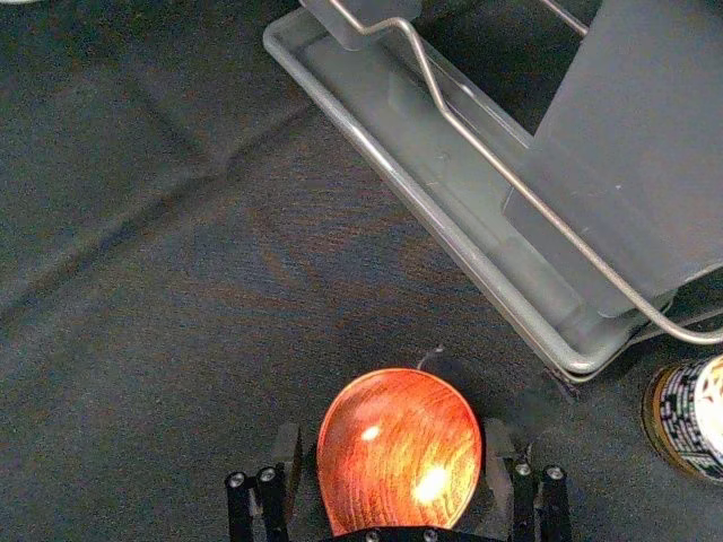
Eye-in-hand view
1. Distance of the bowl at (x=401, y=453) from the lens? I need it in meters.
roughly 0.171 m
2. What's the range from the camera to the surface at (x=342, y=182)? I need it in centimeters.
roughly 23.0 cm
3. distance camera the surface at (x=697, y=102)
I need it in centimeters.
roughly 8.9 cm
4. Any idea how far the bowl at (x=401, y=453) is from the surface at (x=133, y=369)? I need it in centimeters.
roughly 12.8 cm
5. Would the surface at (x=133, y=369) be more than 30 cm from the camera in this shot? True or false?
false
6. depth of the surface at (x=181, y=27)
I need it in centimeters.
roughly 26.6 cm
